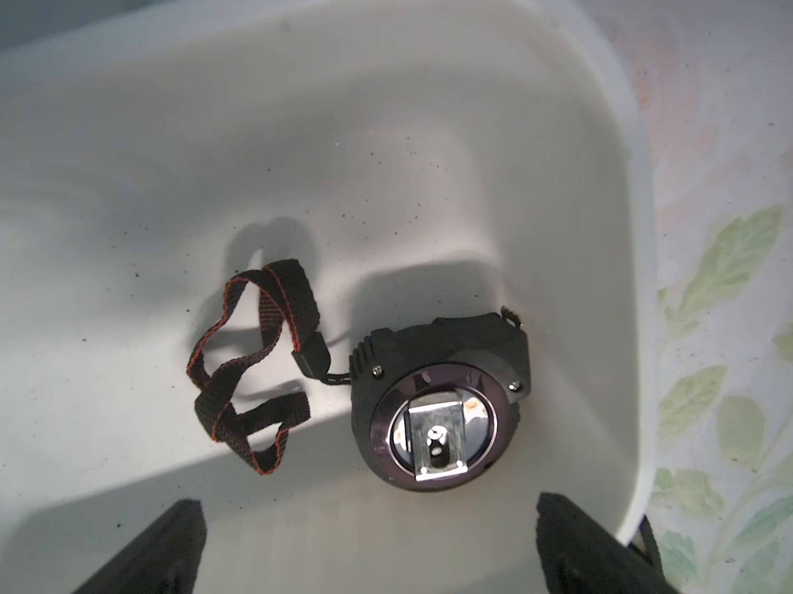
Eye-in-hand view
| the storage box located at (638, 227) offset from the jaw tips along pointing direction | 1.3 cm |
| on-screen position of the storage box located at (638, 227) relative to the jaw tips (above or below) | above |
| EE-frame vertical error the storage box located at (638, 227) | up: 6.7 cm |
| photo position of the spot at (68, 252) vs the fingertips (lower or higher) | higher |
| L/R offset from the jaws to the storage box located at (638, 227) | right: 5.9 cm |
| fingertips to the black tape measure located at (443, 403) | 3.8 cm |
